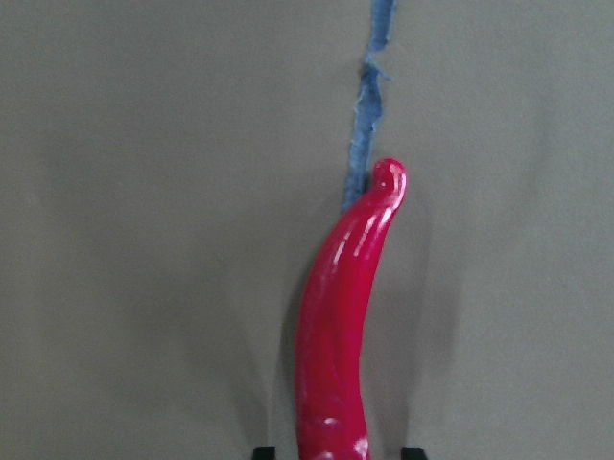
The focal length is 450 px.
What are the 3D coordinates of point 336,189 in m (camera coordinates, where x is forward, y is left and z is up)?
(0.154, -0.010, 0.015)

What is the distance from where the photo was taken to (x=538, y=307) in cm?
15.4

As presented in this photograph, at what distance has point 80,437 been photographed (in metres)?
0.17

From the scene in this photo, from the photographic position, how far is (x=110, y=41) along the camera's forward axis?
0.15m

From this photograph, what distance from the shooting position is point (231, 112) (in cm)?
15.4

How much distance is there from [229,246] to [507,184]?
9.8 centimetres

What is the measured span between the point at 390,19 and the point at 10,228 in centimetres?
15.3

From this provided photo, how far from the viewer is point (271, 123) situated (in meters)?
0.15

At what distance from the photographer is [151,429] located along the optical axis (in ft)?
0.54

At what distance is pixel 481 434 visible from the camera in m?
0.16

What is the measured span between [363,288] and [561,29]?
0.11 metres

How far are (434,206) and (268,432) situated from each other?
10.1 centimetres

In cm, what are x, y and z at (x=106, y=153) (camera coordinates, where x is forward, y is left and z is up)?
(15.7, 7.1, 2.8)

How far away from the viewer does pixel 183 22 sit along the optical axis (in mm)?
152

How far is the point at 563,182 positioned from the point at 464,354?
0.221 feet

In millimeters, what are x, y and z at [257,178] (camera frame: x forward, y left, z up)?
(155, 17, 19)

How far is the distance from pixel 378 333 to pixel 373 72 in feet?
0.30

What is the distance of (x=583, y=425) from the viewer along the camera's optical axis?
15.6 cm
